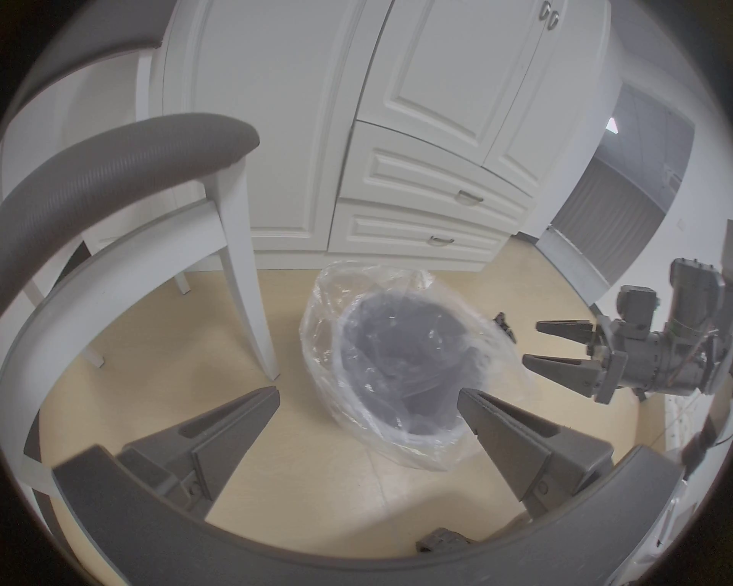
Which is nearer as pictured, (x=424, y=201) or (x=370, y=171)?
(x=370, y=171)

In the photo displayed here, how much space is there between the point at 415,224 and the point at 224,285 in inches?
23.98

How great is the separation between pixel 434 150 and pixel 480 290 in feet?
2.122

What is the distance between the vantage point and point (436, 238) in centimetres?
65.8

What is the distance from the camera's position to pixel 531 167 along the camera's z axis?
498 mm

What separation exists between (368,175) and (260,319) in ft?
1.290

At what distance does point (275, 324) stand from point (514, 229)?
966 mm

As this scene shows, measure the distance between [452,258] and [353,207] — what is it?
19.24 inches

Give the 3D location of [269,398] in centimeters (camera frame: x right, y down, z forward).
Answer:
(-4.6, 5.1, 8.2)

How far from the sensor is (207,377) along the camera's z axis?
0.338 m

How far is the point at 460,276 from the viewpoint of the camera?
85.4 centimetres

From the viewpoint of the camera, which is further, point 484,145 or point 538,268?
point 538,268

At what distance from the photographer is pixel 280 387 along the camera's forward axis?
0.383 metres

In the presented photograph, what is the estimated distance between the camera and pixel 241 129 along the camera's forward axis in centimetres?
8.6

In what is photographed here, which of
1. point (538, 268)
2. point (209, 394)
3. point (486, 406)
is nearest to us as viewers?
point (486, 406)

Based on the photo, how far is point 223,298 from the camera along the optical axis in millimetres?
474

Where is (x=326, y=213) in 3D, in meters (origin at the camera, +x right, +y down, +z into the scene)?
(-0.104, -0.208, 0.488)

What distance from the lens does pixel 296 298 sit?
1.796 ft

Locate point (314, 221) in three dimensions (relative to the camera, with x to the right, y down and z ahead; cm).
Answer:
(-13.8, -19.2, 49.6)

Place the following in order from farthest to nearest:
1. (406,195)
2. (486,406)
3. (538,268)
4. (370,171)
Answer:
1. (538,268)
2. (406,195)
3. (370,171)
4. (486,406)

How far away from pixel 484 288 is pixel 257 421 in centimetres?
99.1

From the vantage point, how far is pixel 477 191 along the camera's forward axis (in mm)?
524

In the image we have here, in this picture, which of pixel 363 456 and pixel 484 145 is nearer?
pixel 363 456
